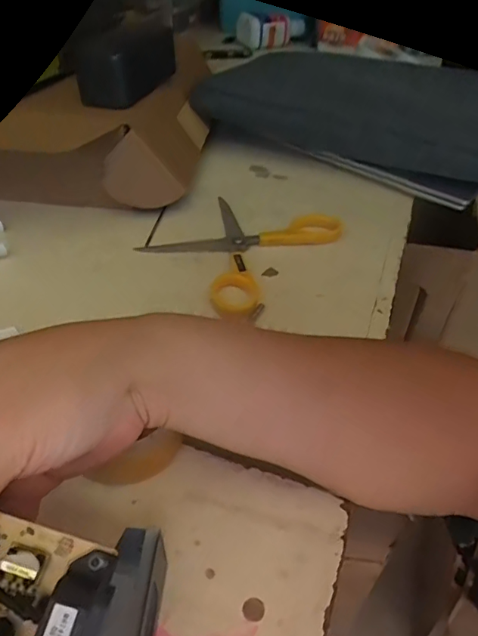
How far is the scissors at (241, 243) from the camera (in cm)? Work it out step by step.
Opposite edges: (221, 317), (327, 215)
Real size across the view ~ 13.7 cm
Size in the image = sqrt((327 - 221)**2 + (317 - 215)**2) = 147 px
Focal length ~ 500 px
Distance = focal length * real size / size in the image = 500 * 13.7 / 147 = 46.6 cm
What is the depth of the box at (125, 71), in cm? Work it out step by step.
Opposite edges: (75, 65), (176, 65)
Real size across the view ~ 9.9 cm
Size in the image = 176 - 75 = 101 px
Distance = focal length * real size / size in the image = 500 * 9.9 / 101 = 49.0 cm
